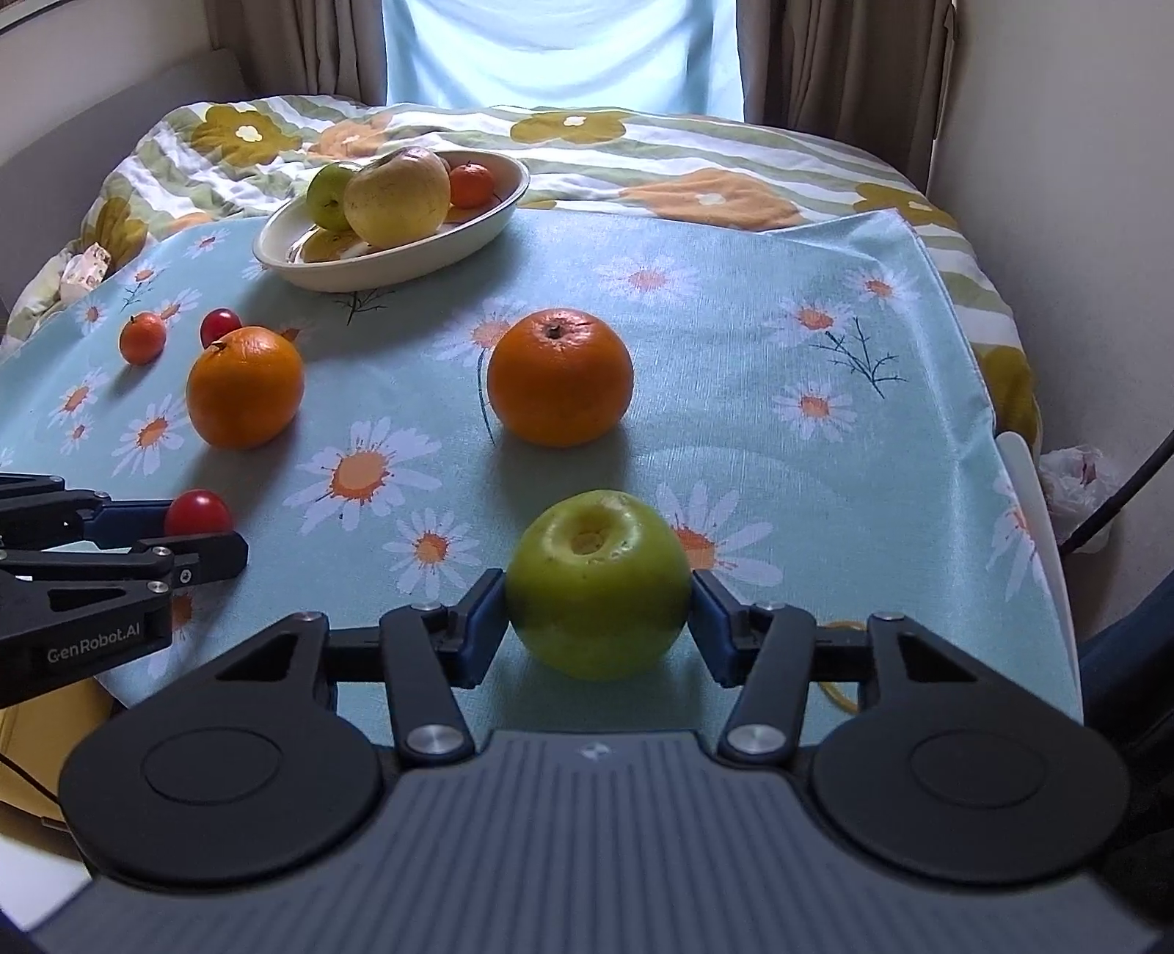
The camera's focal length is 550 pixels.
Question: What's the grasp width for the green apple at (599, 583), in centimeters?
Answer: The physical width of the green apple at (599, 583) comes out to 4.3 cm.

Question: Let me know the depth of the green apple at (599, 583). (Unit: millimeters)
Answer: The camera sees the green apple at (599, 583) at a depth of 116 mm.

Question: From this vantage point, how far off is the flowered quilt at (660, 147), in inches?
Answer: Relative to the camera, the flowered quilt at (660, 147) sits at a depth of 37.4 in.

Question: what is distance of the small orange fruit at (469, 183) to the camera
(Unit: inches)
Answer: In camera coordinates, the small orange fruit at (469, 183) has a depth of 14.0 in.

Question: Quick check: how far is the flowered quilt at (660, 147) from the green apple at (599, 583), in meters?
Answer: The flowered quilt at (660, 147) and the green apple at (599, 583) sit about 1.050 m from each other.

